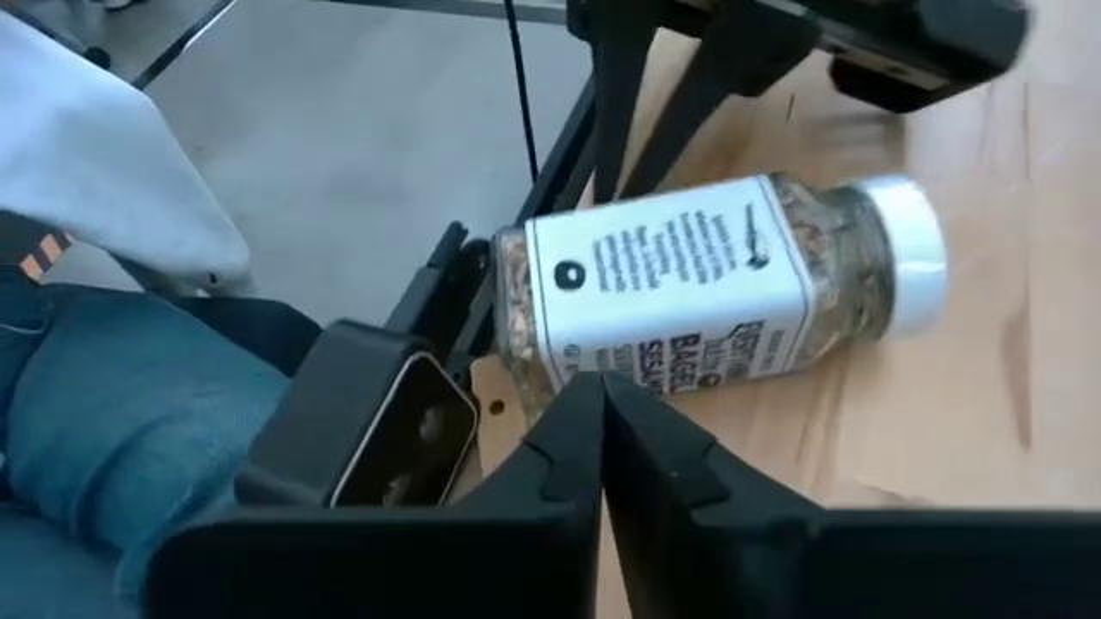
I want a half-size crop that includes the white lid. Which half do I discard, left or right? left
If I crop a thin strip at a time from the left side, which of the jar or the white lid stays in the picture longer? the white lid
